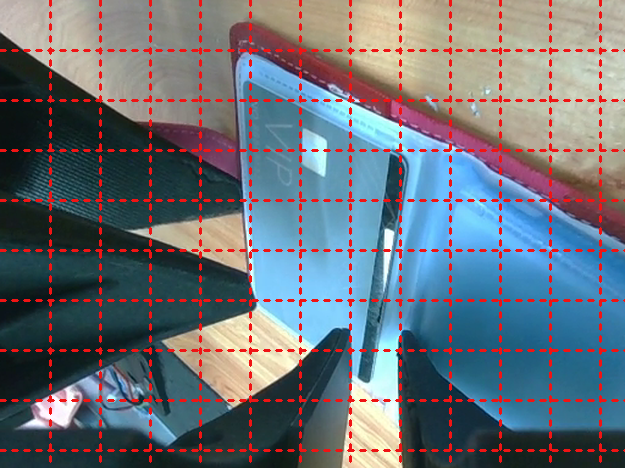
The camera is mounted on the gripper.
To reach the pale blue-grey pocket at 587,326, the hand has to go right.
